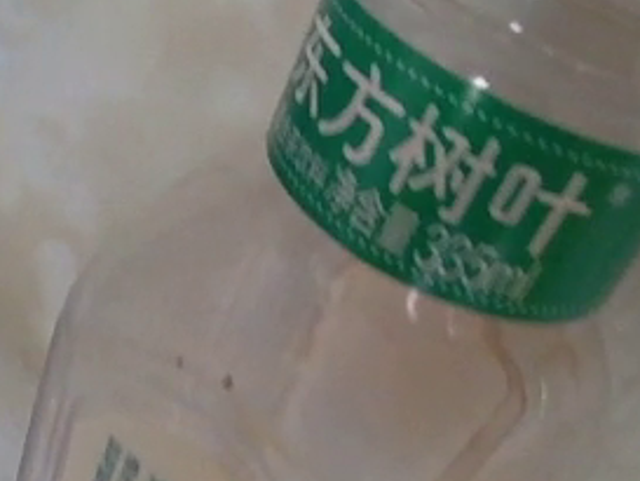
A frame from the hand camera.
Q1. I want the one farther from the camera, pixel (324, 41) or pixel (191, 139).
A1. Pixel (191, 139).

Q2. How far do you reckon pixel (324, 41) is from pixel (191, 139)? Roughly is fine.
A2. Approx. 75 mm.

Q3. What's the range from the camera to pixel (570, 26)? Roughly is fine.
A3. Approx. 75 mm.

Q4. please estimate depth for pixel (427, 57)
Roughly is fine.
A4. Approx. 77 mm.

Q5. Estimate how far from the lens pixel (174, 465) is. Roughly is fine.
A5. Approx. 92 mm.

Q6. Checking: how far is pixel (603, 275) from my camera right now? Roughly is fine.
A6. Approx. 85 mm.

Q7. depth from camera for pixel (528, 306)
Roughly is fine.
A7. Approx. 84 mm.

